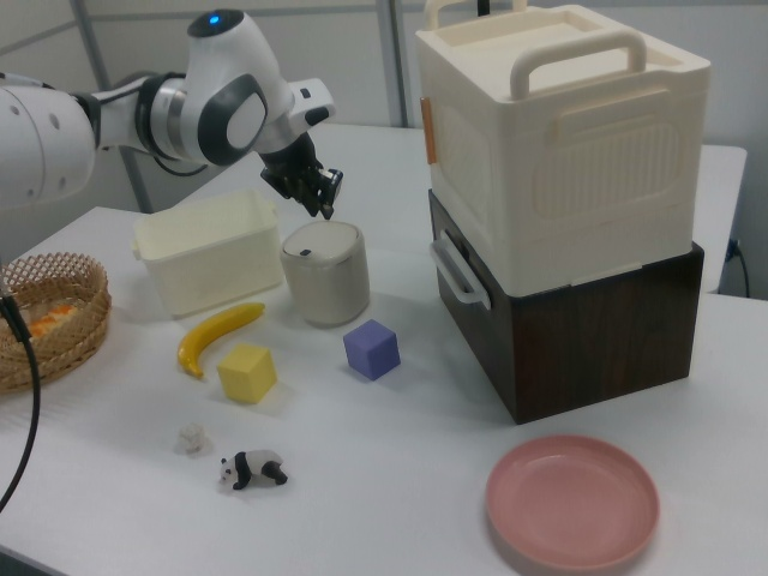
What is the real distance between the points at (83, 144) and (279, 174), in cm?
36.5
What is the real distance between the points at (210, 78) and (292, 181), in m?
0.25
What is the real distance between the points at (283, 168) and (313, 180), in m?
0.06
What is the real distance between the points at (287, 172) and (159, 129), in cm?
20.2
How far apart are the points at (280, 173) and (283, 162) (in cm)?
2.4
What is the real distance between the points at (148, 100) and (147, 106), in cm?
0.7
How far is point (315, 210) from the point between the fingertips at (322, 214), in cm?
1.3
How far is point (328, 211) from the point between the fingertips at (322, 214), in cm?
2.8
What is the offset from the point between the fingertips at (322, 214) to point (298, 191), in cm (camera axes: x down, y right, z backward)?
-2.9, -3.1, 5.0
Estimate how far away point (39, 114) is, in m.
0.64
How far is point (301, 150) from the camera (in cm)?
99.3
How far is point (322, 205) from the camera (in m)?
1.09
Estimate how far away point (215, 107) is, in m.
0.83
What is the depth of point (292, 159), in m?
0.99
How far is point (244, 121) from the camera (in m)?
0.85
